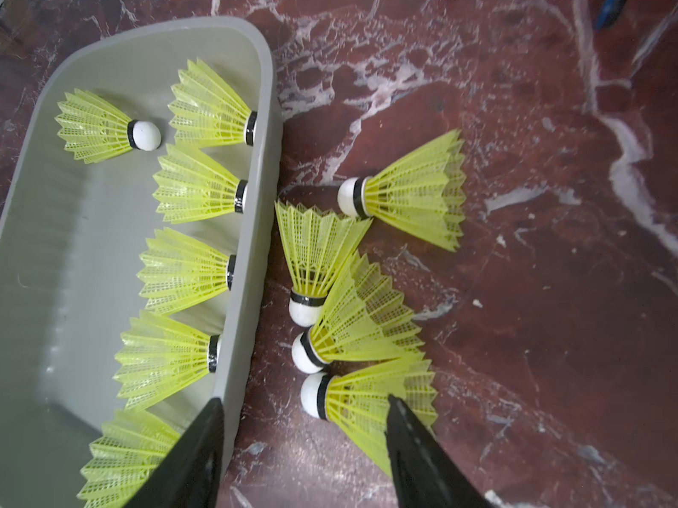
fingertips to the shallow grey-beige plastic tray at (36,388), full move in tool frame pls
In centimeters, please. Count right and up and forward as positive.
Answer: -26.3, -15.0, 12.9
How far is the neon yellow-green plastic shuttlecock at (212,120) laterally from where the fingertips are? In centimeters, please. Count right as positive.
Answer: -7.3
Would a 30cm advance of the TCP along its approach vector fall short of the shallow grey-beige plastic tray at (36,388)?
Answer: Nope.
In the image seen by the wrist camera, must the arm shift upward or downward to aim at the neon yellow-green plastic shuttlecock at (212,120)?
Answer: up
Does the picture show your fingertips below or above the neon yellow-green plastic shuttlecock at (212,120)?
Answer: Below.
